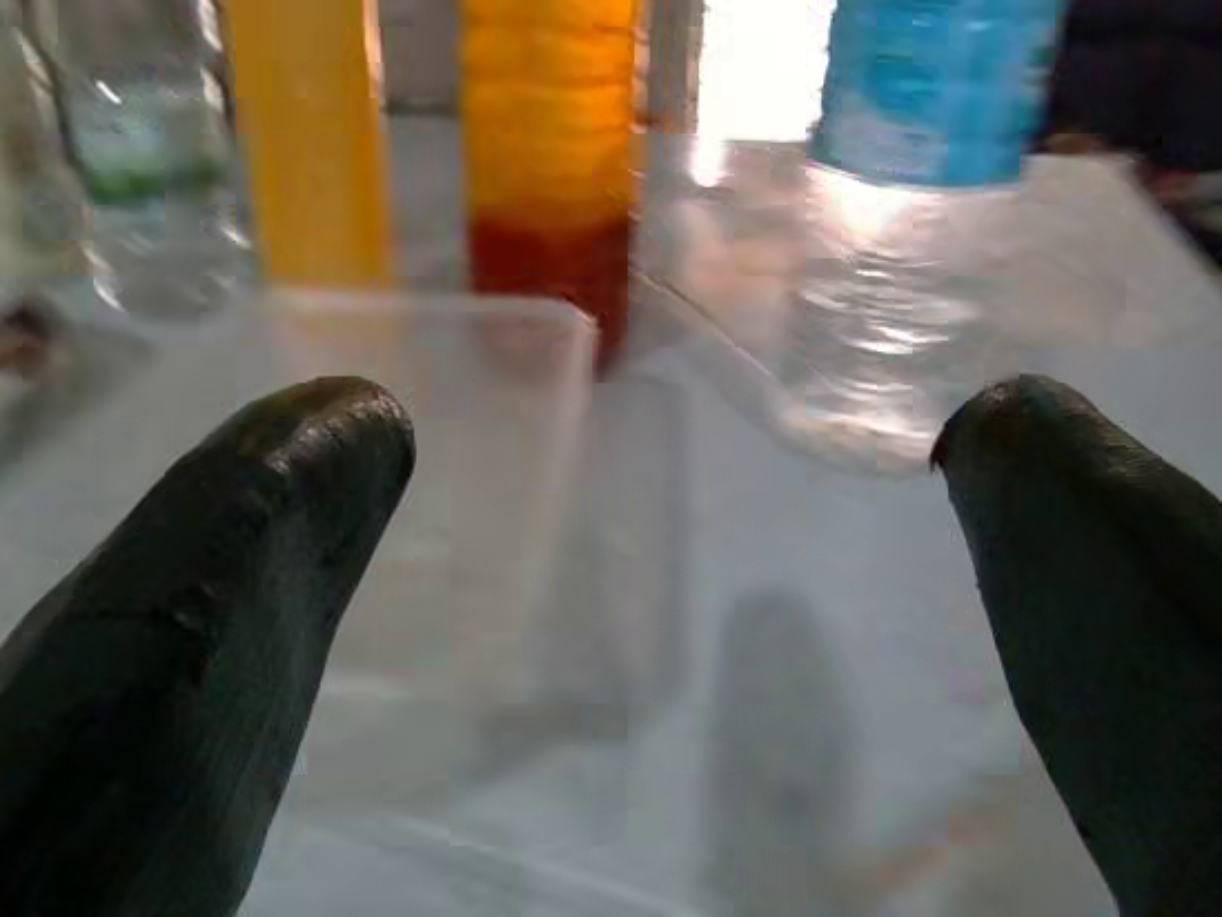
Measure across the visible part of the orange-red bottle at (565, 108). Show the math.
Physical span ≈ 6.0 cm
Opposite edges: (462, 103), (642, 112)
Span in the image = sqrt((642 - 462)^2 + (112 - 103)^2) = 180 px
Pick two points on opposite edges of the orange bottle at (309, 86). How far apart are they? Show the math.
Physical span ≈ 5.1 cm
Opposite edges: (235, 93), (382, 81)
Span in the image = sqrt((382 - 235)^2 + (93 - 81)^2) = 147 px
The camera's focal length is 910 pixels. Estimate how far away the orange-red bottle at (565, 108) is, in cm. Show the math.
Distance from the camera = focal length * physical span / span in the image = 910 * 6.0 / 180 = 30.3 cm
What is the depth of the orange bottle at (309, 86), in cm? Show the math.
Distance from the camera = focal length * physical span / span in the image = 910 * 5.1 / 147 = 31.6 cm
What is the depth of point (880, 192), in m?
0.250
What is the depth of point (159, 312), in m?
0.361
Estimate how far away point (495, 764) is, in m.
0.180
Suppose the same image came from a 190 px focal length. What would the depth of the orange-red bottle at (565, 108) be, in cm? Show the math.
Distance from the camera = focal length * physical span / span in the image = 190 * 6.0 / 180 = 6.3 cm
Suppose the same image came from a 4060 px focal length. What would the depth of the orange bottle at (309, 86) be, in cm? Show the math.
Distance from the camera = focal length * physical span / span in the image = 4060 * 5.1 / 147 = 140.9 cm
